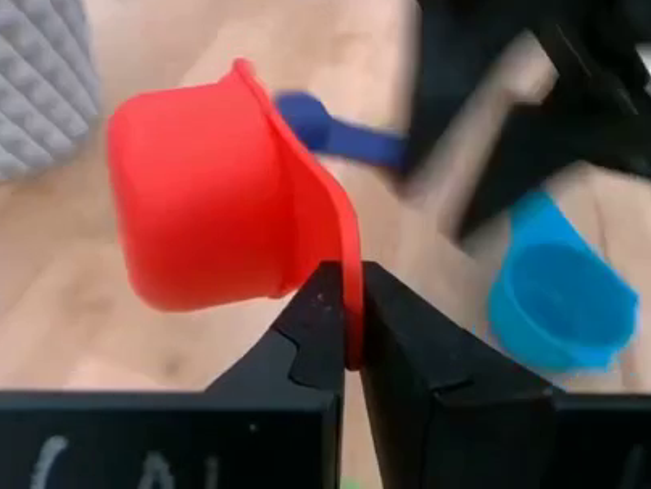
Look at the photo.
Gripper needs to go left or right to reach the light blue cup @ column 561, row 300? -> Right
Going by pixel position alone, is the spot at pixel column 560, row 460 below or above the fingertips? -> Below
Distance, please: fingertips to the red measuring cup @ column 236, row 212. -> Approx. 4.7 cm
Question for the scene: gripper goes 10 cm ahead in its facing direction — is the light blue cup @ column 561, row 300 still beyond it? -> Yes
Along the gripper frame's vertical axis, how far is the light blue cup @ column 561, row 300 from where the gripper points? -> 10.3 cm down
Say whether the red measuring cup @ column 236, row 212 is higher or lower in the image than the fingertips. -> Higher
